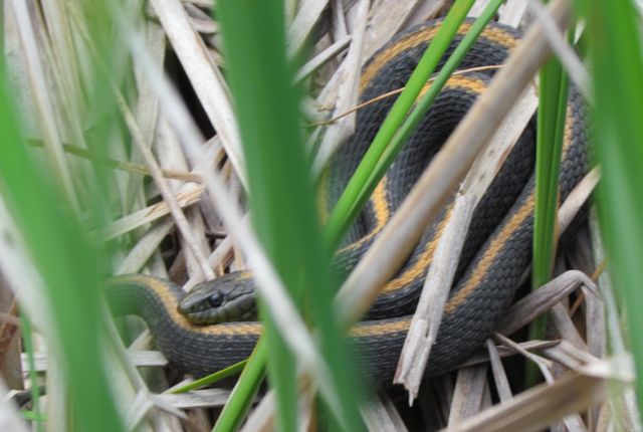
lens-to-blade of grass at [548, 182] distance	505 mm
